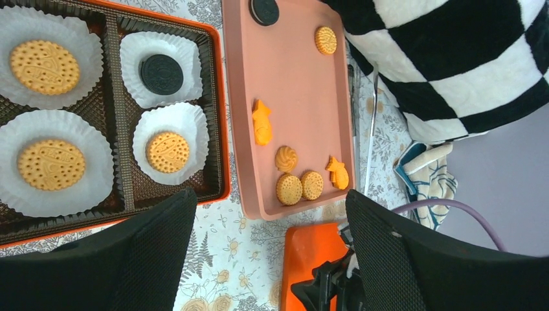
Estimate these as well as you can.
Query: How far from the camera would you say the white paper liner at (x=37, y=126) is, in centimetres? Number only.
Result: 24.7
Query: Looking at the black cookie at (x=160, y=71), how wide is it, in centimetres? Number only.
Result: 4.6
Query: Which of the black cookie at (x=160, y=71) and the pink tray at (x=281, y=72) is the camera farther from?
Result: pink tray
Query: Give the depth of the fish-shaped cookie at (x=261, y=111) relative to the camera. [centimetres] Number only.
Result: 38.9
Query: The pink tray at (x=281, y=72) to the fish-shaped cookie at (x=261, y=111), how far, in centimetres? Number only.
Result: 8.4
